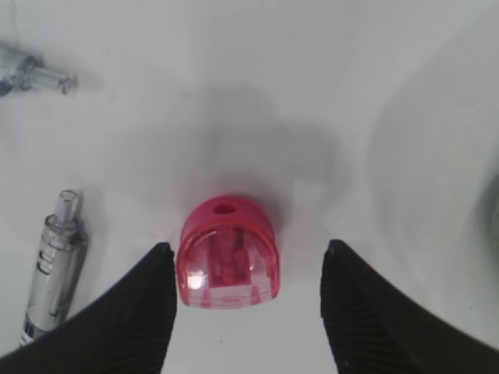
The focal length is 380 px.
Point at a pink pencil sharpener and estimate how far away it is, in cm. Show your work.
Location: (228, 252)
Endpoints: (228, 195), (228, 308)
Size in pixels = 308 − 195 = 113 px
Real size ≈ 4.1 cm
Depth = focal length × real size ÷ size in pixels = 380 × 4.1 ÷ 113 = 13.8 cm
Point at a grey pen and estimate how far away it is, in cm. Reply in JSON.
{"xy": [55, 264], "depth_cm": 13.8}
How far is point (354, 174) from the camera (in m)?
0.141
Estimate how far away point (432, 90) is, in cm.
13.0
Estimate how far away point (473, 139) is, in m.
0.137
